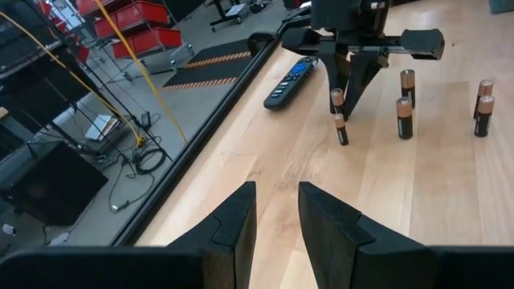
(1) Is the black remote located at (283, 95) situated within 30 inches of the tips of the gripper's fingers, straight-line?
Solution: yes
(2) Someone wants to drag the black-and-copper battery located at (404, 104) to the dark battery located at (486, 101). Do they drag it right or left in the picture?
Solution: right
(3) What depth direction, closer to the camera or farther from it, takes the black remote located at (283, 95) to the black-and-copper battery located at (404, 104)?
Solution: closer
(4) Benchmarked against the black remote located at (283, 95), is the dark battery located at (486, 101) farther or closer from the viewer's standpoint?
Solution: closer
